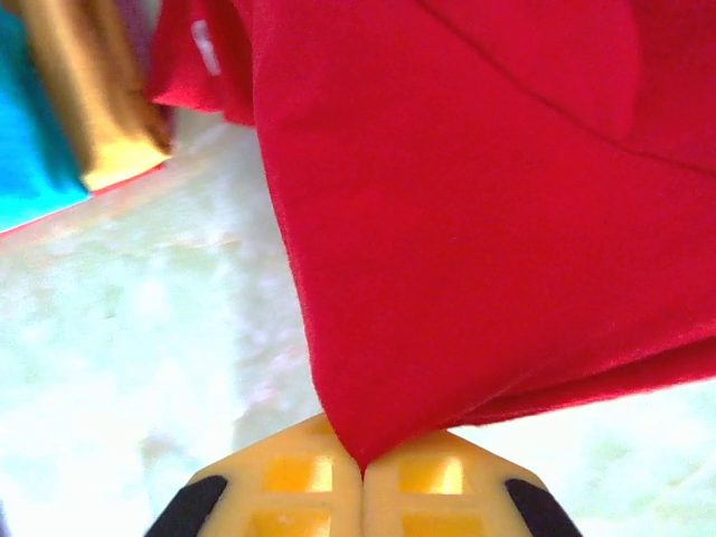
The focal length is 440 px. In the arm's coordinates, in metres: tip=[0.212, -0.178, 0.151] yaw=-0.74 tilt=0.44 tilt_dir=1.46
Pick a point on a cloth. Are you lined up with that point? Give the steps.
Cloth: at (40, 184)
Spot straight below the gripper: (436, 284)
Error right in the image ≈ -0.187 m
Error up in the image ≈ 0.050 m
Image right, in the arm's axes = (cos(yaw), sin(yaw)) = (cos(-0.74), sin(-0.74)) = (0.738, -0.674)
Image up, in the arm's axes = (-sin(yaw), cos(yaw)) = (0.674, 0.738)
Move = error right × image right + error up × image up = -0.187 × (0.738, -0.674) + 0.050 × (0.674, 0.738) = (-0.104, 0.163) m
Target = tip + move = (0.212, -0.178) + (-0.104, 0.163) = (0.108, -0.015) m
Length of the move = √((-0.104)² + 0.163²) = 0.193 m
Lined up (within 0.02 m)? 0.193 ≥ 0.02, so no
